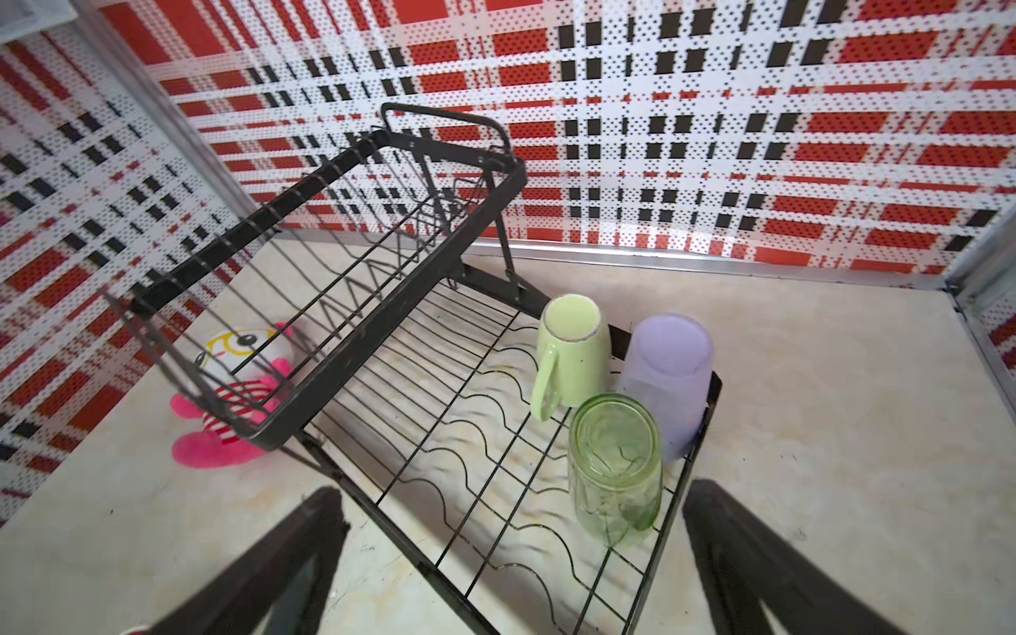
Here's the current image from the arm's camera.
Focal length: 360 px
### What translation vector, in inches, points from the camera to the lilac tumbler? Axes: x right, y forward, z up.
(4.7, 10.7, -1.9)

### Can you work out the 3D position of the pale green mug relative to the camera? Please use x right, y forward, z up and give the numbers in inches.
(2.3, 13.4, -1.4)

